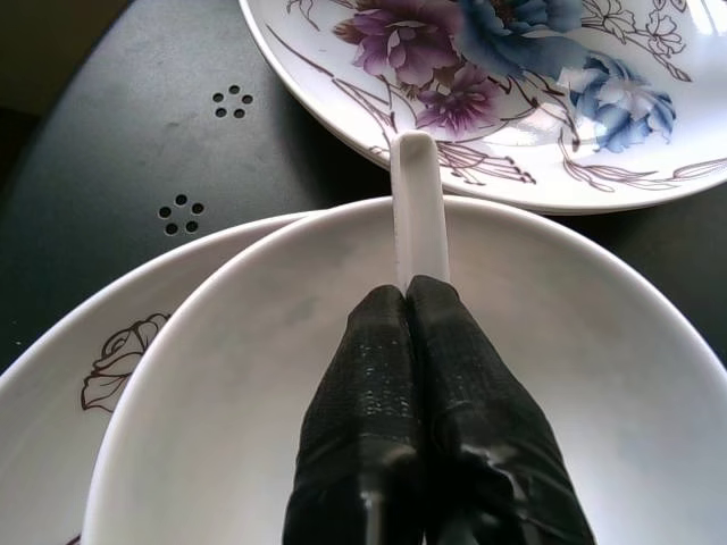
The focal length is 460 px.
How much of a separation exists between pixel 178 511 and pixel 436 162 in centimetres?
10.5

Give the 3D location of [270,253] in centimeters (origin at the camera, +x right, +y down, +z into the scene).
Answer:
(-2.1, -0.3, 10.7)

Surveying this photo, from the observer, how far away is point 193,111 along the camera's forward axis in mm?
183

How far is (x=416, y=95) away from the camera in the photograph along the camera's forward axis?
7.01 inches

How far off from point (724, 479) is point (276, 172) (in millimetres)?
158

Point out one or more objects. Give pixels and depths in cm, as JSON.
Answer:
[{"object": "white spoon", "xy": [419, 216], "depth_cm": 11.2}]

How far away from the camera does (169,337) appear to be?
0.10 metres

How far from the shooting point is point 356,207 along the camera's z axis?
0.368 feet

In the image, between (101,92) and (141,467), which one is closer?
(141,467)

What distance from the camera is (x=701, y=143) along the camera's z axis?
0.551 feet

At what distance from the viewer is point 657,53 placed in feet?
0.63

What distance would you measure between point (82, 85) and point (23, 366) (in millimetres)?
130

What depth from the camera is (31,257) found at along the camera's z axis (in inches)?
6.50

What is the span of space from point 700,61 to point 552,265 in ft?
0.46

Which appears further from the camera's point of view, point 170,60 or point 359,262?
point 170,60

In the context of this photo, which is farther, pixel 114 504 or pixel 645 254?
pixel 645 254

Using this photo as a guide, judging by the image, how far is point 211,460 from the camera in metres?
0.12

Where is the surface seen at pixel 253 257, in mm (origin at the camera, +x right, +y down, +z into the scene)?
(-25, -2, 105)
